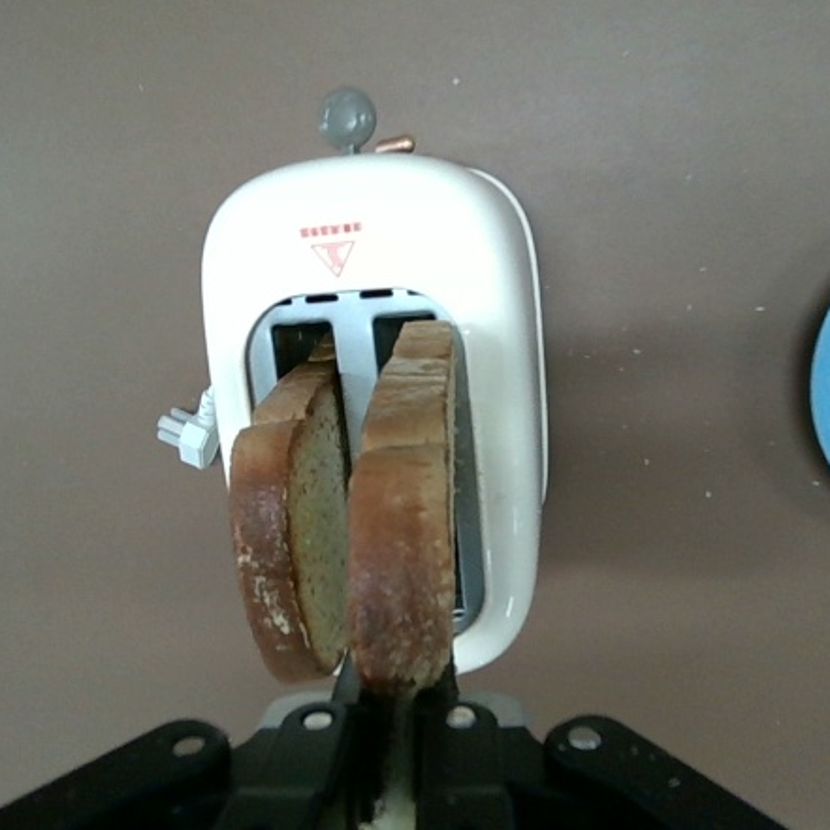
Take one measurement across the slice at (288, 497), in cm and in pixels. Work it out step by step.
Actual size ~ 11.2 cm
Edges: (288, 373), (288, 680)
Size in the image = 680 - 373 = 307 px
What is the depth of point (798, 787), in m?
0.477
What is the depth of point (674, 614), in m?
0.462
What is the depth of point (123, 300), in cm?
46.4
